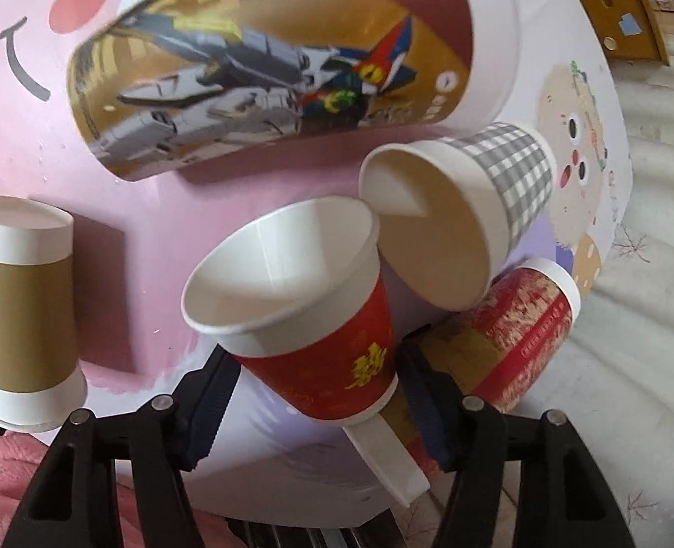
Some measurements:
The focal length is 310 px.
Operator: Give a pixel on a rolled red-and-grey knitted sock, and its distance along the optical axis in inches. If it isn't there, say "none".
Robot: none
